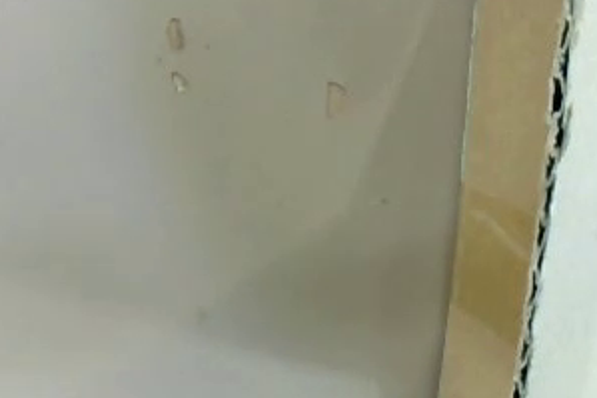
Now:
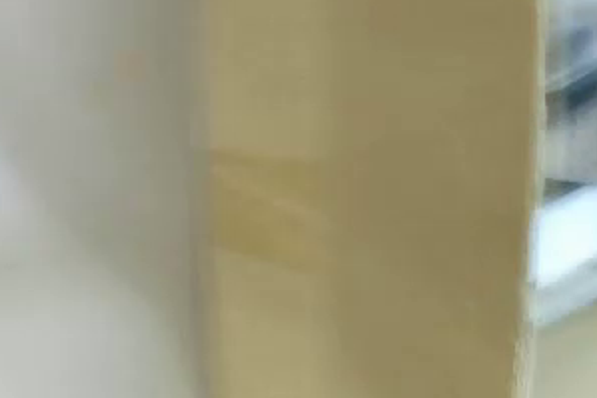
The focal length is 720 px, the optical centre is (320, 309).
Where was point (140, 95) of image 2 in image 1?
[402, 102]
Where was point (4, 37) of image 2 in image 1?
[223, 4]
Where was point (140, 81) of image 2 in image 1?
[404, 83]
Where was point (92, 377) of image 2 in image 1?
out of view
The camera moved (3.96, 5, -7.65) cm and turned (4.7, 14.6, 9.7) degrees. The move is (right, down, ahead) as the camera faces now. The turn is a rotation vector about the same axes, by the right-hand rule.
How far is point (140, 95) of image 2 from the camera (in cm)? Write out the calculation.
Same point in image 1: (402, 102)
Lens distortion: too large to triangulate
Estimated depth ≈ 32.0 cm
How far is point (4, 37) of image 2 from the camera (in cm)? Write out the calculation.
Same point in image 1: (223, 4)
Lens distortion: too large to triangulate
Estimated depth ≈ 27.0 cm
